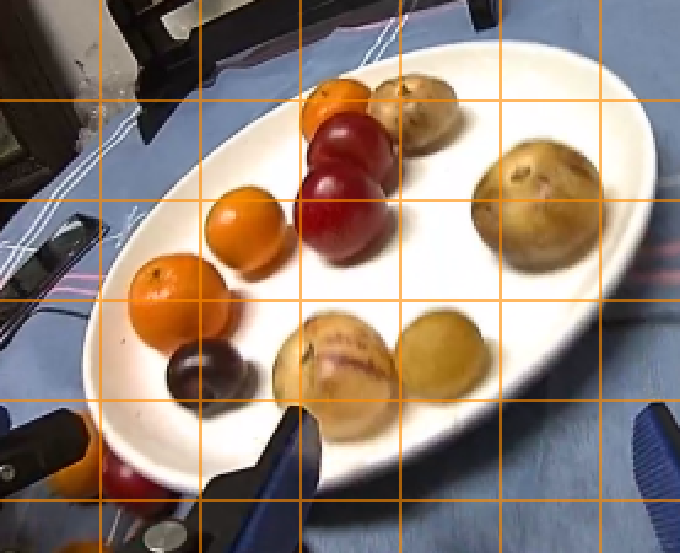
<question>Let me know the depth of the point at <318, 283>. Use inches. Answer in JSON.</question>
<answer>{"estimate_in": 10.1}</answer>
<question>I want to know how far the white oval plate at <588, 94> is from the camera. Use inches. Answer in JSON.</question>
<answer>{"estimate_in": 8.9}</answer>
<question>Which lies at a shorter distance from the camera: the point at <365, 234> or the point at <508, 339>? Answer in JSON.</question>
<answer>{"estimate": "point at <508, 339>"}</answer>
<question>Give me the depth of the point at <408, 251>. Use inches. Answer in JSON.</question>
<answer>{"estimate_in": 9.6}</answer>
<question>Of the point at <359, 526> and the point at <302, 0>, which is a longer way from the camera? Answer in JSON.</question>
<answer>{"estimate": "point at <302, 0>"}</answer>
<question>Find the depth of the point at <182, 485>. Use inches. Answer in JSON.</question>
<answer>{"estimate_in": 6.6}</answer>
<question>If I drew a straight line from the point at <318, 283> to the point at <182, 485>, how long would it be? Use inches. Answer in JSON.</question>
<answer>{"estimate_in": 4.4}</answer>
